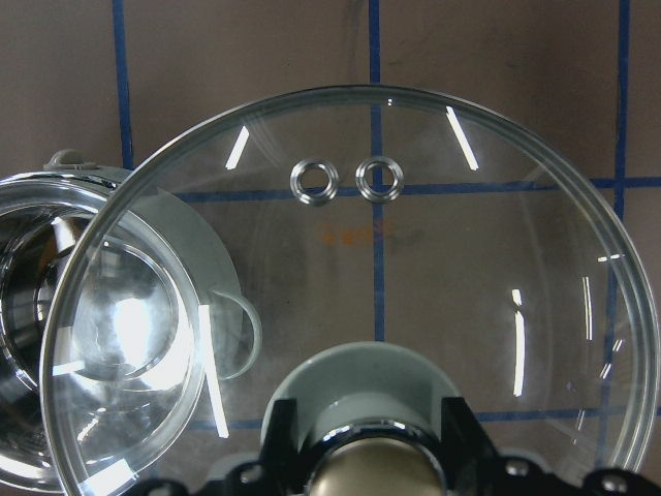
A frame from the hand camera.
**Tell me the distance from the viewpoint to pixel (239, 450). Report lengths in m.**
approx. 0.472 m

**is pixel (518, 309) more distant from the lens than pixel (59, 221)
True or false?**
true

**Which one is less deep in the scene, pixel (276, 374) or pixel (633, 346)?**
pixel (633, 346)

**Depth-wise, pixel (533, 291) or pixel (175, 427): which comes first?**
pixel (175, 427)

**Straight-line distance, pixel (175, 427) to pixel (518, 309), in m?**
approx. 0.338 m

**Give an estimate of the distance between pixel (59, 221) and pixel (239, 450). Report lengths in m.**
approx. 0.272 m

